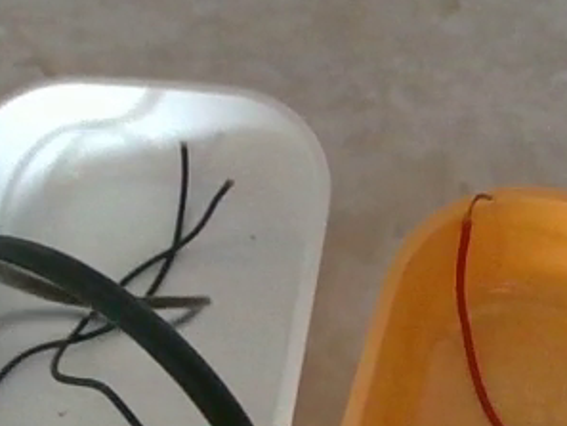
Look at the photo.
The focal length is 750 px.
<question>What distance is there between pixel column 134, row 58 and the white tray at column 296, row 161? Reply in plain English.</question>
<answer>The estimated distance from the white tray at column 296, row 161 to pixel column 134, row 58 is 5.9 inches.</answer>
<question>I'm wondering how far pixel column 384, row 73 is from pixel column 432, row 130. Reply in plain English.</question>
<answer>The segment joining pixel column 432, row 130 and pixel column 384, row 73 has a length of 1.6 inches.</answer>
<question>What's the depth of the white tray at column 296, row 161 in this frame? Reply in plain English.</question>
<answer>The camera sees the white tray at column 296, row 161 at a depth of 11.7 inches.</answer>
<question>Tell me the distance from the camera to pixel column 363, row 176. Reply in plain English.</question>
<answer>The camera is separated from pixel column 363, row 176 by 13.8 inches.</answer>
<question>Between pixel column 230, row 107 and pixel column 432, row 130, which is further from where the shot was taken? Reply in plain English.</question>
<answer>For pixel column 432, row 130 versus pixel column 230, row 107, the deeper object is pixel column 432, row 130.</answer>
<question>Of pixel column 384, row 73 and pixel column 562, row 400, which sits deeper in the scene? Reply in plain English.</question>
<answer>Comparing how far pixel column 384, row 73 and pixel column 562, row 400 are from the camera, the farther is pixel column 384, row 73.</answer>
<question>Tell me: pixel column 554, row 161 or pixel column 134, row 58, which is nearer the camera? Reply in plain English.</question>
<answer>Checking pixel column 554, row 161 against pixel column 134, row 58, the one with less depth is pixel column 554, row 161.</answer>
<question>How distant is pixel column 562, row 400 from pixel column 230, row 107? Reply in plain English.</question>
<answer>Straight-line distance, pixel column 230, row 107 to pixel column 562, row 400: 6.8 inches.</answer>
